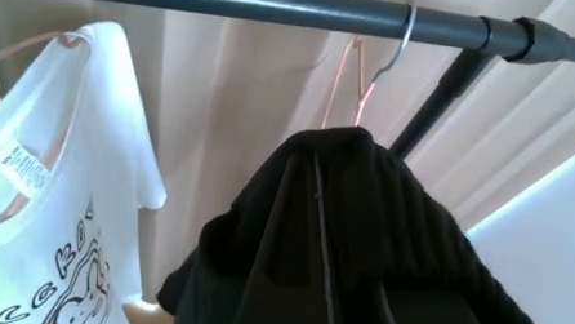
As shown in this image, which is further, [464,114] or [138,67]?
[464,114]

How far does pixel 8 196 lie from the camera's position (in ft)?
1.119

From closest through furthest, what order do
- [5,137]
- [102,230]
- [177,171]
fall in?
[5,137] → [102,230] → [177,171]

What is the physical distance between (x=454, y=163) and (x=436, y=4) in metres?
0.531

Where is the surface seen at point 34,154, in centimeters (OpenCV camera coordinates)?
(-21.7, -0.6, 36.8)

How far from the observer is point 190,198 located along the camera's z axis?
0.905 meters

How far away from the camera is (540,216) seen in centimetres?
137.3

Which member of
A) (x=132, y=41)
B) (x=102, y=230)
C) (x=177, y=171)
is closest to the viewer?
(x=132, y=41)

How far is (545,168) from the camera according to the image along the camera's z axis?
1249 mm

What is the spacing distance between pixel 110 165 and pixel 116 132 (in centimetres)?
5.1

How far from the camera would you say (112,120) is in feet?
1.815

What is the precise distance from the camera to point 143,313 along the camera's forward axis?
128.7cm

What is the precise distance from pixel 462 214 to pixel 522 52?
1.166 m

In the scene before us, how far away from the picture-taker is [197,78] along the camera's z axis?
63.1 centimetres

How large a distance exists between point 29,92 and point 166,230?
0.654 m

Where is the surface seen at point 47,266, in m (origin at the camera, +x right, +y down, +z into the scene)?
(-0.252, 0.110, 0.445)

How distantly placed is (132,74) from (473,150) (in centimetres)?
81.1

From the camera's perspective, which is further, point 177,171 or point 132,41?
point 177,171

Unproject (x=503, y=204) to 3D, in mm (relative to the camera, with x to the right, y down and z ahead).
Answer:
(739, 146, 1423)

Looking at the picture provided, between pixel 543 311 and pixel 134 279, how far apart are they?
129.2 cm

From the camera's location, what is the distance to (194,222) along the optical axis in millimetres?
1007

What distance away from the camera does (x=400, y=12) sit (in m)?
0.285

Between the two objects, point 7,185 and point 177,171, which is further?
point 177,171
